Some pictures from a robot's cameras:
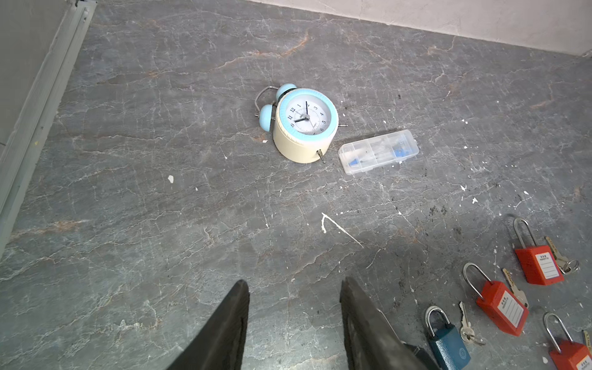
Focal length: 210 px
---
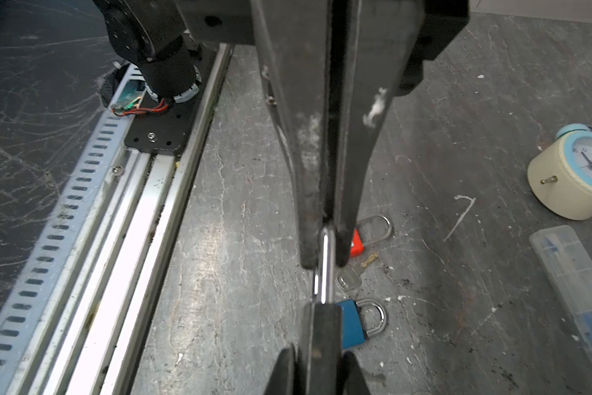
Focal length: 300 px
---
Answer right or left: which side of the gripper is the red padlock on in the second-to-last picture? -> right
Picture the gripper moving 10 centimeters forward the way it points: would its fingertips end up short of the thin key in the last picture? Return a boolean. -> True
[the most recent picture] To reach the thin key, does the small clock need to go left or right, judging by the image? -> left
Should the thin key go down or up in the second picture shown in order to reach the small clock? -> up
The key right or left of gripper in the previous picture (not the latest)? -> right
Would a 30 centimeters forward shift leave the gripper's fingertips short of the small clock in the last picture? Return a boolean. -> False
